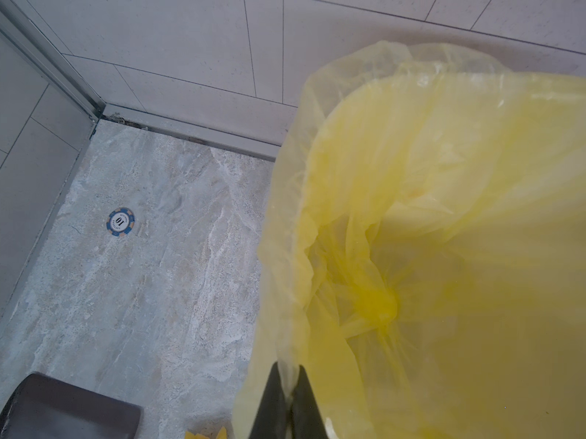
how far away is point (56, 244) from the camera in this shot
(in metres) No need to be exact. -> 0.35
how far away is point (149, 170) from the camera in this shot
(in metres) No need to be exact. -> 0.38
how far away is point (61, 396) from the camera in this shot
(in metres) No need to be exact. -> 0.29
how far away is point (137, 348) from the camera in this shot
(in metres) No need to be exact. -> 0.31
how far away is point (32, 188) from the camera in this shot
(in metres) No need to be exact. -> 0.37
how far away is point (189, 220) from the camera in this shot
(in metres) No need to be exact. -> 0.36
